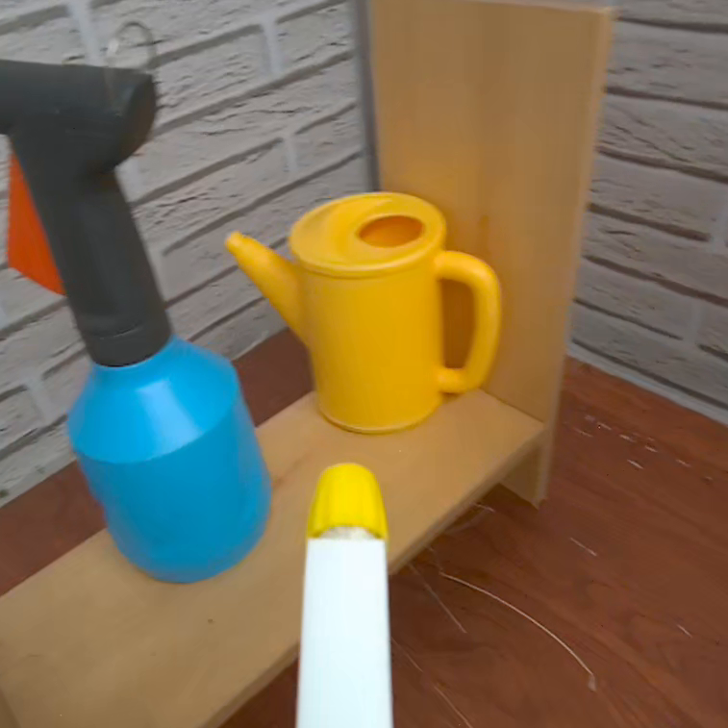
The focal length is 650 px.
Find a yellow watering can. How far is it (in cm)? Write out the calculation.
Position in the image: (358, 290)
Endpoints: (327, 203), (441, 399)
Size in pixels = sqrt((441 - 327)^2 + (399 - 203)^2) = 227 px
True size: about 14.0 cm
Distance = focal length * true size / size in pixels = 650 * 14.0 / 227 = 40.1 cm
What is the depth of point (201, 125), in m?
0.57
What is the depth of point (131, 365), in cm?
30.6
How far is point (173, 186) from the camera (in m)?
0.58
